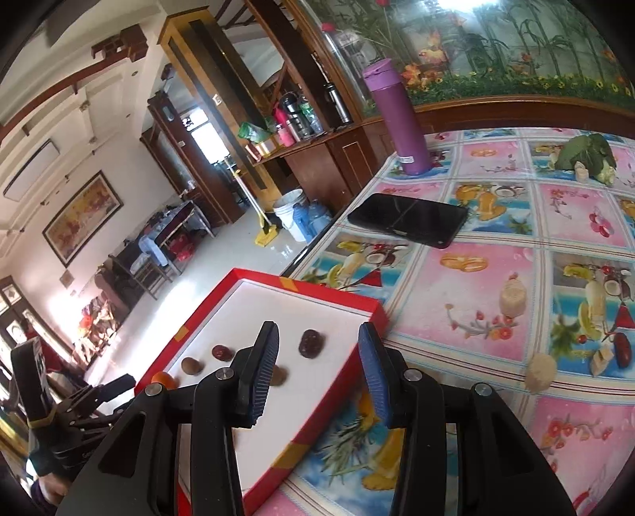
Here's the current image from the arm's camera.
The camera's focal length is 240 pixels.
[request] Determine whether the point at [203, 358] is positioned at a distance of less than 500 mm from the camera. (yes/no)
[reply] Yes.
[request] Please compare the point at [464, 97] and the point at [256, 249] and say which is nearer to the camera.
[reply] point at [464, 97]
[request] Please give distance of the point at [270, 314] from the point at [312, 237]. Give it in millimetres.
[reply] 1535
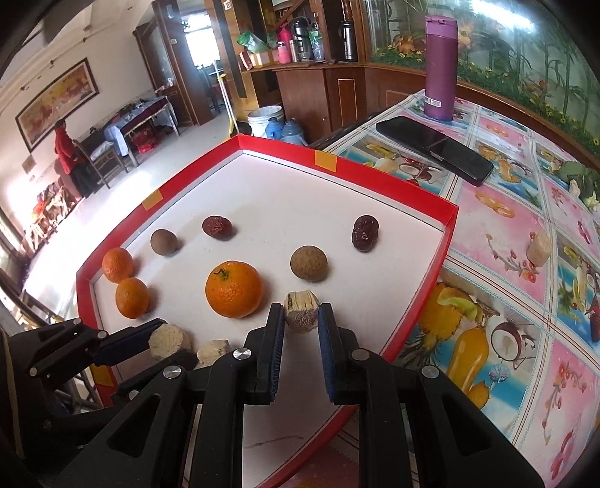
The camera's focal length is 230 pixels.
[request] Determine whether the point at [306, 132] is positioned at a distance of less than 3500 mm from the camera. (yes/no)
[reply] Yes.
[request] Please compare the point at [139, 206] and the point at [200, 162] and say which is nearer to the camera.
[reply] point at [139, 206]
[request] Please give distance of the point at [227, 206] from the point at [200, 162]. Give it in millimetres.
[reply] 85
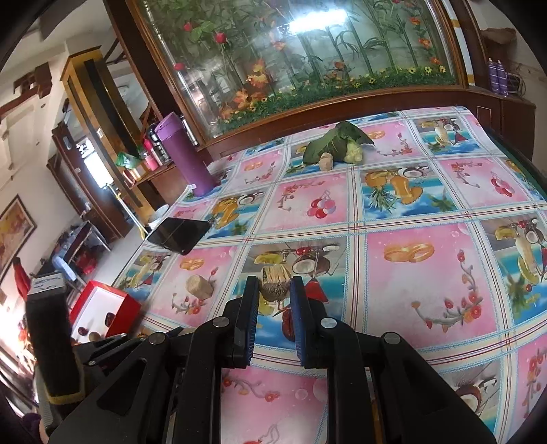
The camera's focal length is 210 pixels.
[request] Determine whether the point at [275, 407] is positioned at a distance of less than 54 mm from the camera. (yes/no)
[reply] No.
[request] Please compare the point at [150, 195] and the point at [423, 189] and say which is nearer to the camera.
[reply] point at [423, 189]
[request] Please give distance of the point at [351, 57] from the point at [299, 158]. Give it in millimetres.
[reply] 976
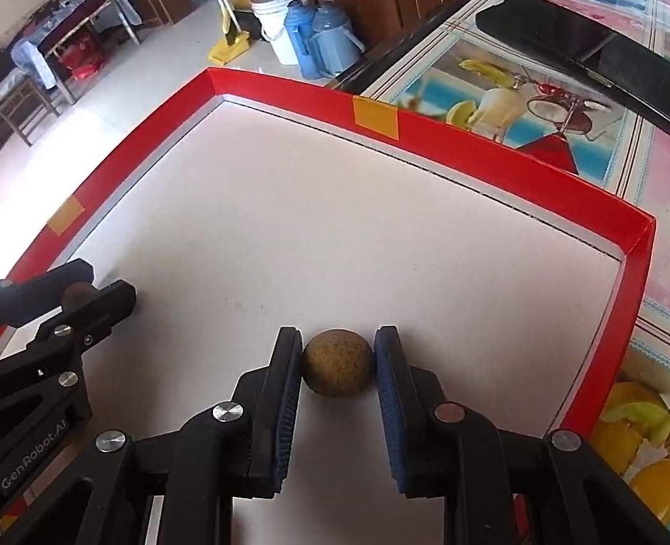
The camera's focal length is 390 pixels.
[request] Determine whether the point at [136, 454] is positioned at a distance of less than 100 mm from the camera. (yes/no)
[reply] Yes.
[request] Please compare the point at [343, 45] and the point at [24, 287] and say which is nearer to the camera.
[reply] point at [24, 287]
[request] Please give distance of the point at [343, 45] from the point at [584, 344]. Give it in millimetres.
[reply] 1519
